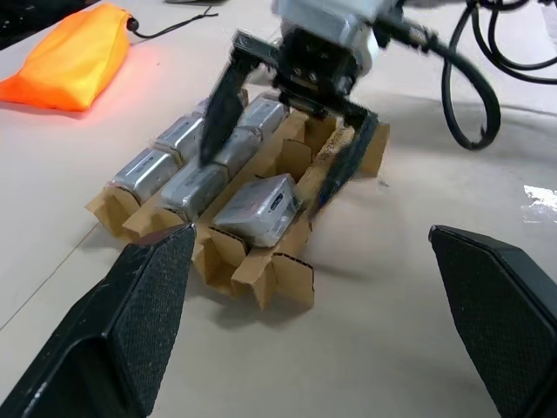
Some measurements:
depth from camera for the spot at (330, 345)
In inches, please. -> 7.7 inches
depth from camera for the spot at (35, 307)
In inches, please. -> 8.7 inches
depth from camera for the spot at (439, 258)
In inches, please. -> 3.9 inches
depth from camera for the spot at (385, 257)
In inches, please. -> 9.2 inches
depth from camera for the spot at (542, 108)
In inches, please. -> 13.6 inches
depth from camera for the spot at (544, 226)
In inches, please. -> 9.7 inches
